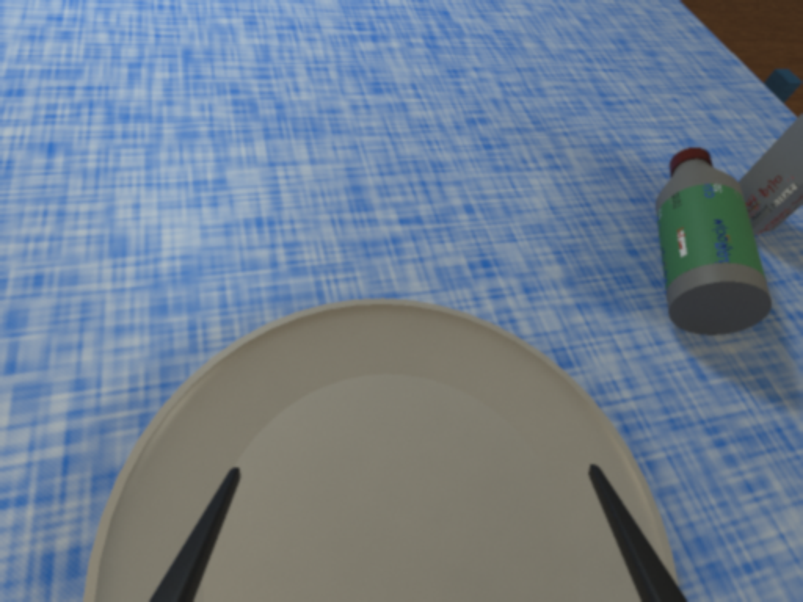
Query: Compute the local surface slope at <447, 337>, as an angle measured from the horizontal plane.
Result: roughly 22°
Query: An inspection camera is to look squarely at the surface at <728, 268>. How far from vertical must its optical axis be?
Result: roughly 21°
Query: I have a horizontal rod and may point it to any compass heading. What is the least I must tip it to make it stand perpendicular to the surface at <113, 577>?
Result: roughly 61°
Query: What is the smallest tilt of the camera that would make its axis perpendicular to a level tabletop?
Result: roughly 36°
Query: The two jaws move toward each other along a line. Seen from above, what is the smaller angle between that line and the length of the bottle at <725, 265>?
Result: roughly 78°
